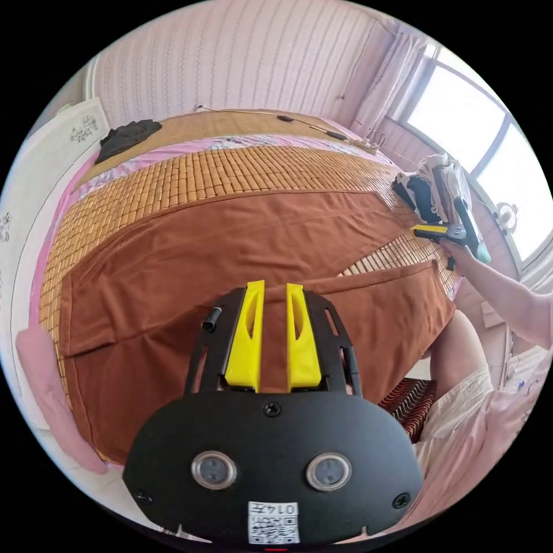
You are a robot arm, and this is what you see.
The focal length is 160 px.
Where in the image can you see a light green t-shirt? no light green t-shirt in view
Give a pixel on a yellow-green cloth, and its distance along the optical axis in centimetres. not visible
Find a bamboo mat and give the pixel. (190, 167)
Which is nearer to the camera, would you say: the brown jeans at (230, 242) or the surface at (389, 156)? the brown jeans at (230, 242)
